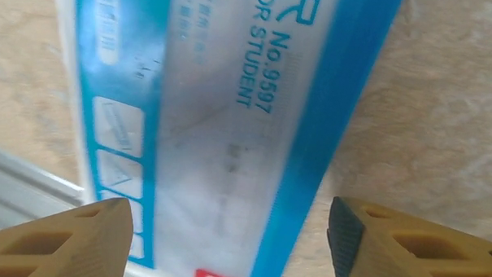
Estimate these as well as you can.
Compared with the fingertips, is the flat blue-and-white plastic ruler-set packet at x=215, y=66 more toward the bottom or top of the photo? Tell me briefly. The flat blue-and-white plastic ruler-set packet at x=215, y=66 is closer to the top edge than the fingertips.
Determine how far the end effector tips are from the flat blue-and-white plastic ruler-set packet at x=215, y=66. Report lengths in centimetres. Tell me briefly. 4.3cm.
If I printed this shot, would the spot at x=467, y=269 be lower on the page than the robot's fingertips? Yes.
